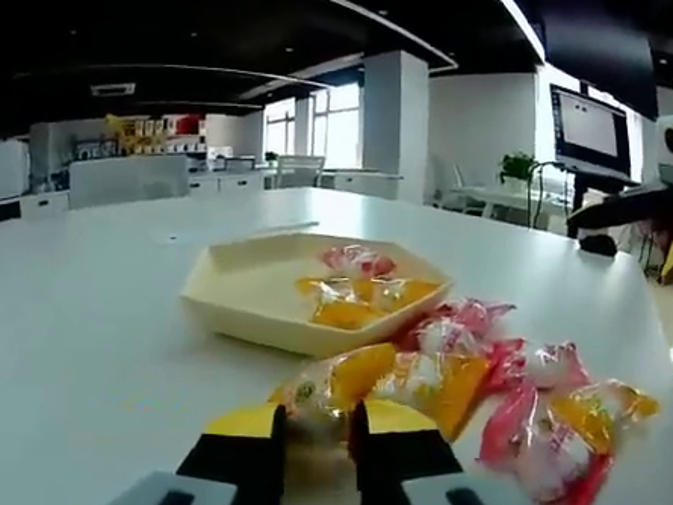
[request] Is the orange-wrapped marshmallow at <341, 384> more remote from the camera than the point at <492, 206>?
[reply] no
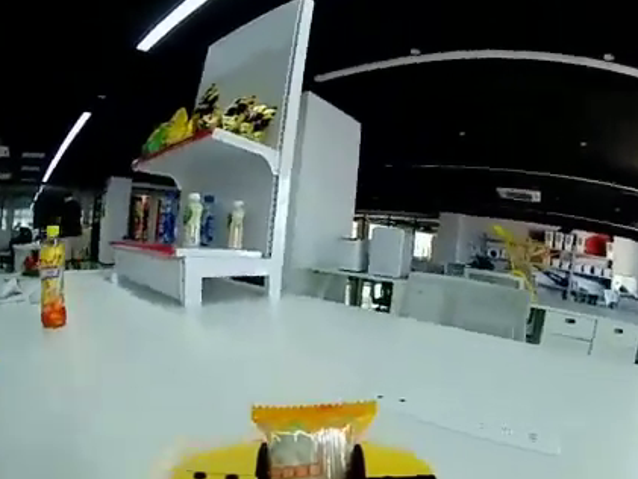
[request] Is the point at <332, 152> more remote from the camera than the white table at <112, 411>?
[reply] yes
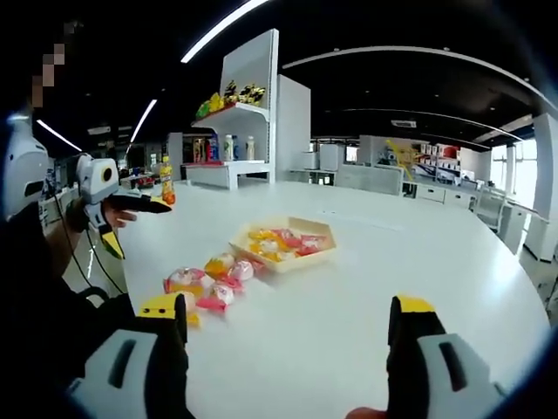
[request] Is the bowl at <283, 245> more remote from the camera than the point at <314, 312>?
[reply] yes
